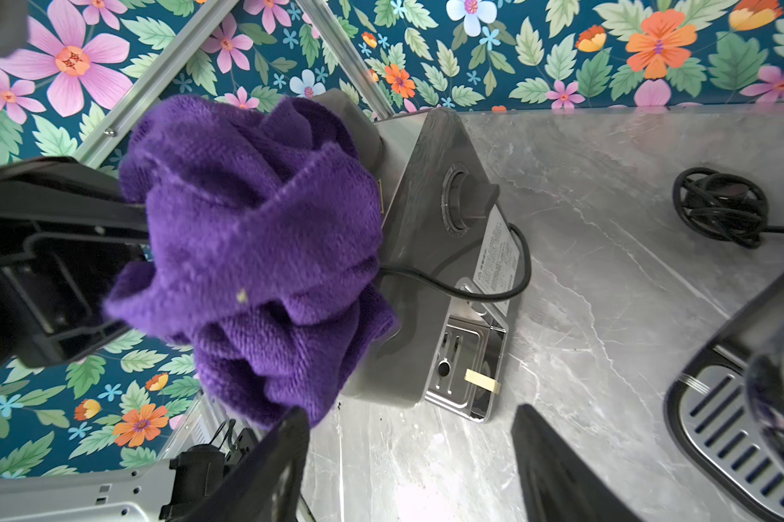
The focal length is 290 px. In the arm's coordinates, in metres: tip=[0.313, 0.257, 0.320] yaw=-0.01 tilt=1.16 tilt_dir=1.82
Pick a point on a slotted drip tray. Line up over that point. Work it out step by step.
Slotted drip tray: pixel (715, 417)
Where the gripper would land: (552, 463)
Error right in the image ≈ 0.140 m
Error up in the image ≈ 0.027 m
Image right, in the arm's axes = (cos(yaw), sin(yaw)) = (cos(-0.01), sin(-0.01)) = (1.000, -0.010)
Image up, in the arm's axes = (-sin(yaw), cos(yaw)) = (0.010, 1.000)
Move = error right · image right + error up · image up = 0.140 · (1.000, -0.010) + 0.027 · (0.010, 1.000) = (0.140, 0.026) m
Goal = tip + move = (0.313, 0.257) + (0.140, 0.026) = (0.453, 0.283) m
Length of the move = √(0.140² + 0.026²) = 0.142 m
Lined up before the move (within 0.02 m)? 0.142 ≥ 0.02, so no
